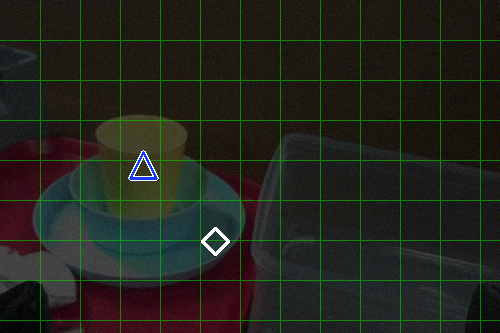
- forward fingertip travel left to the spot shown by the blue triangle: 23 cm.
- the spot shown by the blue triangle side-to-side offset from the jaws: Left by 9 cm.
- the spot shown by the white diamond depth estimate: 39 cm.
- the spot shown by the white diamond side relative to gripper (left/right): Left.
